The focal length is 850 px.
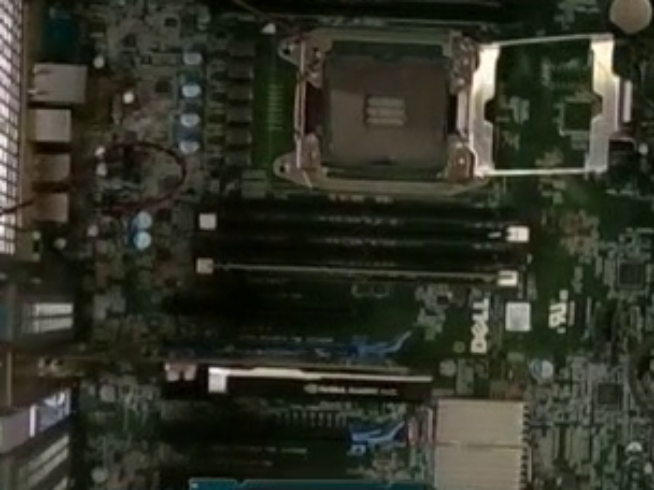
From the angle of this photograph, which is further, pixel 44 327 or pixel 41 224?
pixel 41 224

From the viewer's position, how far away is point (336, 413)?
0.41m

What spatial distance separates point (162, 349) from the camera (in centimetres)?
40.2

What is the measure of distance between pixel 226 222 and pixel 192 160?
3.5 cm

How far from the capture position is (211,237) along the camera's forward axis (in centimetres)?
39.6

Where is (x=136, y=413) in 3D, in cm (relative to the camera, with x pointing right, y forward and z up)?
(-9.2, 39.9, -8.1)

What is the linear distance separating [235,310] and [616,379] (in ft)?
0.62

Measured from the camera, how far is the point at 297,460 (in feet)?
1.32

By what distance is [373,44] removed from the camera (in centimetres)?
42.0

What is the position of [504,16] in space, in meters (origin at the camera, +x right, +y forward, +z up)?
(0.083, 0.426, 0.108)

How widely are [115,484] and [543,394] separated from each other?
21.3 cm

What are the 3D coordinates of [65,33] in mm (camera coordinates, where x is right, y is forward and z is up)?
(-124, 404, 100)

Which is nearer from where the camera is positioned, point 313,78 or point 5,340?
point 5,340

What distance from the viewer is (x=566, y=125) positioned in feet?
1.41

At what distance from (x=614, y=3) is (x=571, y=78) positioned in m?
0.04

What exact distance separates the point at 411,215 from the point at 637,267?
0.11 metres

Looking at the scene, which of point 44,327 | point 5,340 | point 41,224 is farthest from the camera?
point 41,224

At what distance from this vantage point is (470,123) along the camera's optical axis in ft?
1.36

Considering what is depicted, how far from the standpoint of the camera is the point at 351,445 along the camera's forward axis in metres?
0.41

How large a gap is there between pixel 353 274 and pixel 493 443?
0.344 feet

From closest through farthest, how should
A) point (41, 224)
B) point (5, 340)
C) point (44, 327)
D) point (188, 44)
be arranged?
point (5, 340) → point (44, 327) → point (41, 224) → point (188, 44)

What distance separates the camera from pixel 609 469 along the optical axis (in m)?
0.42
